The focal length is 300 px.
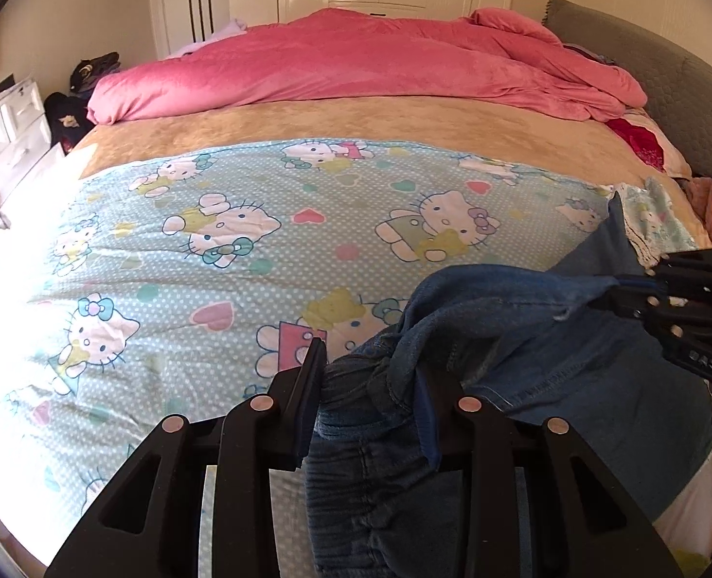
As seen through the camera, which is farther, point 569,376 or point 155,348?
point 155,348

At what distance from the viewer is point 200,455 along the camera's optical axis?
6.5 cm

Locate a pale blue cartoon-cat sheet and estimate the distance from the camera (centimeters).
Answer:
(219, 258), 25.6 centimeters

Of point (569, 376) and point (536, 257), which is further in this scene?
point (536, 257)

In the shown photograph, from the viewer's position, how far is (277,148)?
0.371 meters

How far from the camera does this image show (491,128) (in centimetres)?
46.7

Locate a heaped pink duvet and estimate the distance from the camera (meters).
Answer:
(364,63), 0.489 meters

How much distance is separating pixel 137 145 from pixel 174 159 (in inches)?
6.42

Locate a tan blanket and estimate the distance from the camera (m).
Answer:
(364,127), 0.420 m

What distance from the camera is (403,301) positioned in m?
0.241

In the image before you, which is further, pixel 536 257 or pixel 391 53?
pixel 391 53

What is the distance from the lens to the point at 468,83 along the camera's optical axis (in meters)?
0.547

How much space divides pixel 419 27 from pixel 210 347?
110.2 cm

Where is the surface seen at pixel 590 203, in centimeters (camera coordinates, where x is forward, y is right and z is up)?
(34.5, 36.2, 12.9)

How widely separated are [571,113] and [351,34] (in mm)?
694

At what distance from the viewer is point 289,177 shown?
33.4 centimetres

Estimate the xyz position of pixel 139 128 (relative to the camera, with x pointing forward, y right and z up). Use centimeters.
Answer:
(46.1, -48.5, 34.8)

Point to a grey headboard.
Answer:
(681, 93)

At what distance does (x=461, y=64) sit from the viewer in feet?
1.726

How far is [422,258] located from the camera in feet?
0.876

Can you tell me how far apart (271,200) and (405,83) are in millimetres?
445
